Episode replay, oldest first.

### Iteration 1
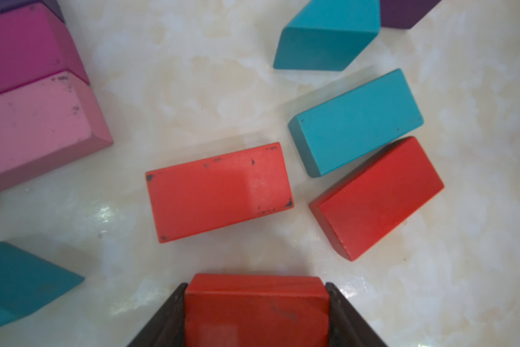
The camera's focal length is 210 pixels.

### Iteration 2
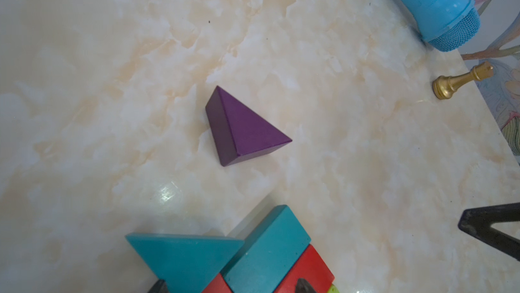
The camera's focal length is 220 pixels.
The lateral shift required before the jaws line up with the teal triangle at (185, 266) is 22 mm to the left.
